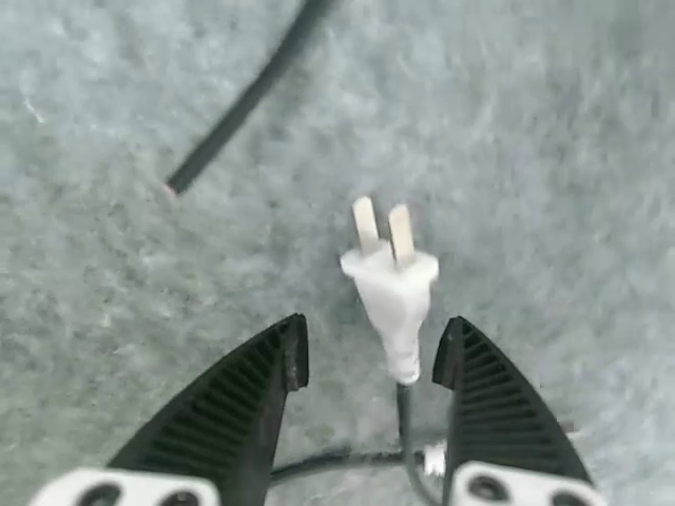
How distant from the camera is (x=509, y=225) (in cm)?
14.2

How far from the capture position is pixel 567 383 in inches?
6.70

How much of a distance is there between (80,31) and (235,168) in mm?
44

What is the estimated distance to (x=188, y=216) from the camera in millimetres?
125

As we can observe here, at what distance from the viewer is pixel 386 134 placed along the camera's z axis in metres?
0.125

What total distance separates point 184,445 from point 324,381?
0.236 ft

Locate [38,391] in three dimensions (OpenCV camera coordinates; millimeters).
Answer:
(-89, 40, 137)

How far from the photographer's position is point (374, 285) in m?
0.128

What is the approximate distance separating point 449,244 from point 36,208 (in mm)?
110

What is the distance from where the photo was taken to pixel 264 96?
4.56 inches

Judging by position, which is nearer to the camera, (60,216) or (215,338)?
(60,216)

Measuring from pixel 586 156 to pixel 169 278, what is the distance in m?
0.123

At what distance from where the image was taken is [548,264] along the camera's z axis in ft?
0.490

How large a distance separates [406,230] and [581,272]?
62mm

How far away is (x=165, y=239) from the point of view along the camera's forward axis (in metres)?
0.126

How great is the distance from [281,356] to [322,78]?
68 millimetres

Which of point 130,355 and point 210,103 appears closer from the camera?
point 210,103

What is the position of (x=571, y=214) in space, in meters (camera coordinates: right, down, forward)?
(0.067, -0.012, 0.144)

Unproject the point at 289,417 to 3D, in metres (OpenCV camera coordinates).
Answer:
(-0.019, 0.054, 0.156)

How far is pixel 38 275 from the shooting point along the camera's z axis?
124 millimetres
